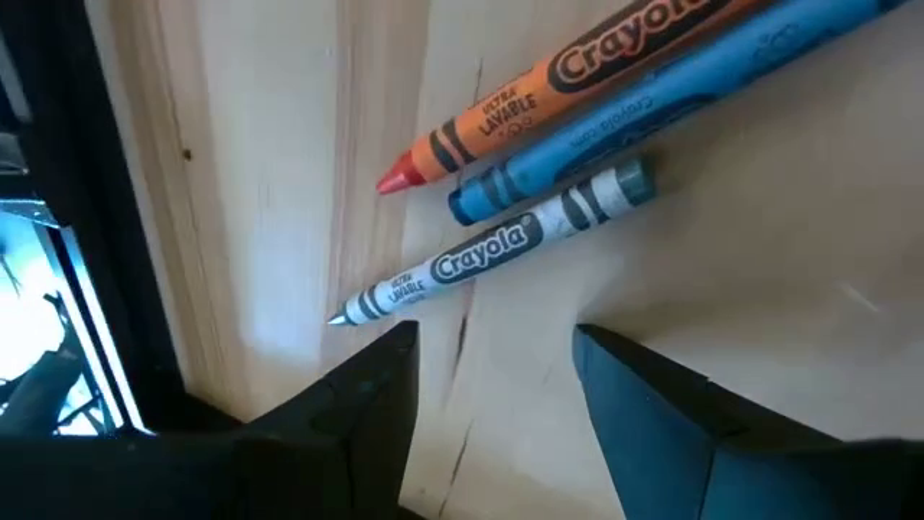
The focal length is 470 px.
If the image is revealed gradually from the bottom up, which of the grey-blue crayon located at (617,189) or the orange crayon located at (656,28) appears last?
the orange crayon

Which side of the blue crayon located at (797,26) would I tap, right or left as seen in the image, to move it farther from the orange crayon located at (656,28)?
left

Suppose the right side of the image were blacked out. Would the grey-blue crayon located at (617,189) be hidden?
yes

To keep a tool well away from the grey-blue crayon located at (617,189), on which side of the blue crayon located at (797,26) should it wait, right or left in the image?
right

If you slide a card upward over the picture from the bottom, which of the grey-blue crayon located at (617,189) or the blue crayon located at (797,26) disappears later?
the blue crayon

